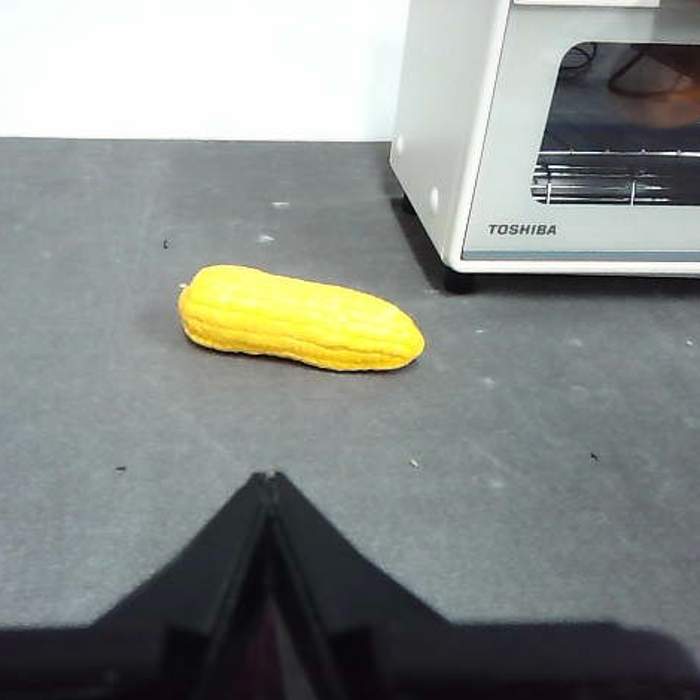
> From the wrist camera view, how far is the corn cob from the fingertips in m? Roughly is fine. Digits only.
0.24
